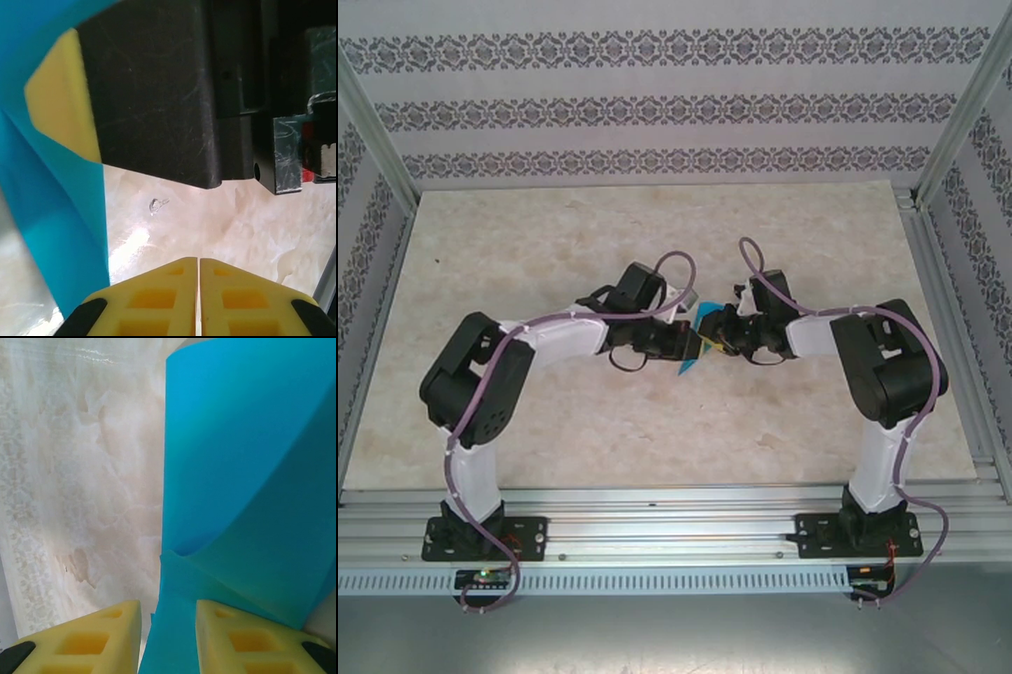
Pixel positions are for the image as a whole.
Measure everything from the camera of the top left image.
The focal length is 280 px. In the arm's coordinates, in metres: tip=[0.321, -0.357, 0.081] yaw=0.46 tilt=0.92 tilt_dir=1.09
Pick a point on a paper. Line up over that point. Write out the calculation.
Paper: pixel (41, 210)
Going straight down, the gripper lands at: (107, 241)
Error right in the image ≈ -0.031 m
Error up in the image ≈ 0.018 m
Image right, in the arm's axes = (cos(yaw), sin(yaw)) = (cos(0.46), sin(0.46)) = (0.896, 0.444)
Image up, in the arm's axes = (-sin(yaw), cos(yaw)) = (-0.444, 0.896)
Move = error right × image right + error up × image up = -0.031 × (0.896, 0.444) + 0.018 × (-0.444, 0.896) = (-0.036, 0.002) m
Target = tip + move = (0.321, -0.357) + (-0.036, 0.002) = (0.285, -0.355) m
Distance to move = √((-0.036)² + 0.002²) = 0.036 m
Lined up before moving (within 0.02 m)? 0.036 ≥ 0.02, so no
